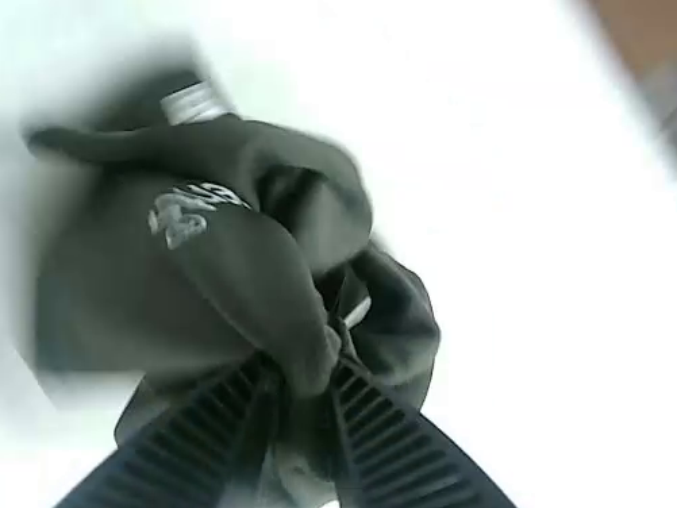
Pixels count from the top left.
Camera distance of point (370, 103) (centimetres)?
Roughly 31.9 cm.
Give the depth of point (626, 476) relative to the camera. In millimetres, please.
Point (626, 476) sits about 362 mm away.
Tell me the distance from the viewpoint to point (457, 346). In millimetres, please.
Estimated at 330 mm.
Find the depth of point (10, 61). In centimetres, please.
It's roughly 26.9 cm from the lens.
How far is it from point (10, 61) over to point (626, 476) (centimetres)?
Roughly 39.0 cm.
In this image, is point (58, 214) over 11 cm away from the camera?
yep
